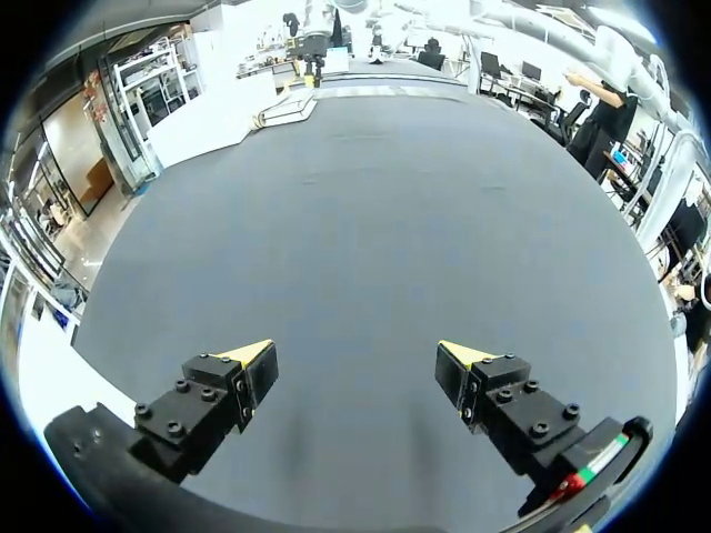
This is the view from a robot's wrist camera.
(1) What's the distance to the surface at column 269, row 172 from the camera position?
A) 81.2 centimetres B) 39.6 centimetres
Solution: B
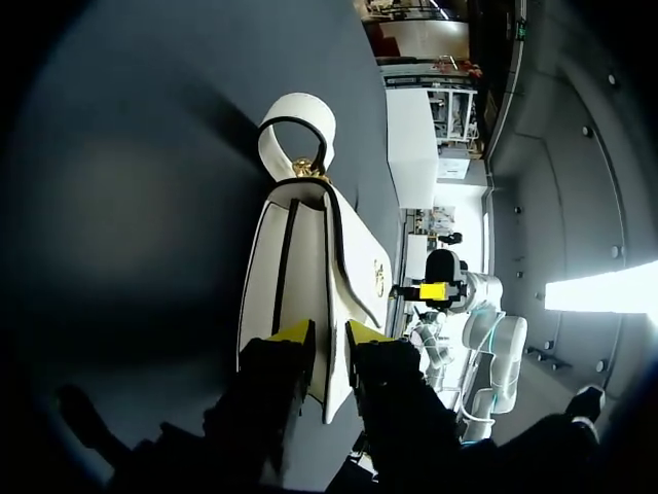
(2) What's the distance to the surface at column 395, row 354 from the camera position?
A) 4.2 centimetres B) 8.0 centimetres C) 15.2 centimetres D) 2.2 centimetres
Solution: B
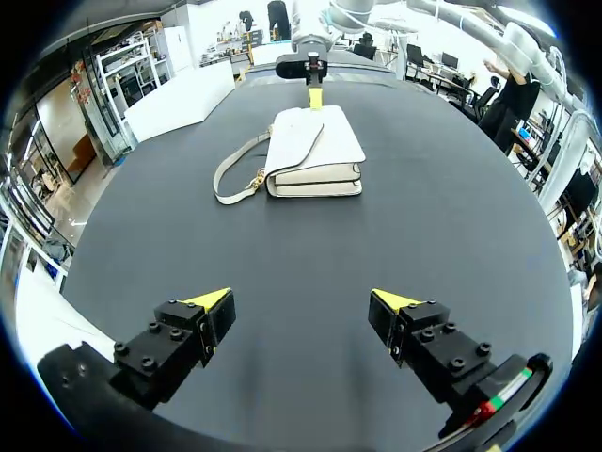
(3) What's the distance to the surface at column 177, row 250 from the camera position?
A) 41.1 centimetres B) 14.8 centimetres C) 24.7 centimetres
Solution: C
